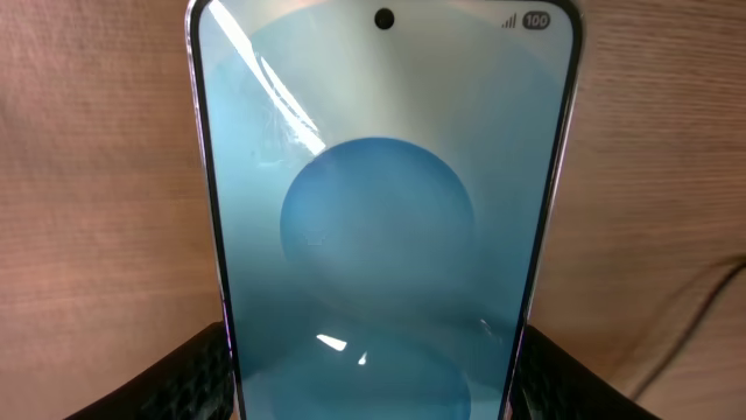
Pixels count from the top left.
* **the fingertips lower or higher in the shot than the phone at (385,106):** lower
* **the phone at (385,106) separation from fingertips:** 5.8 centimeters
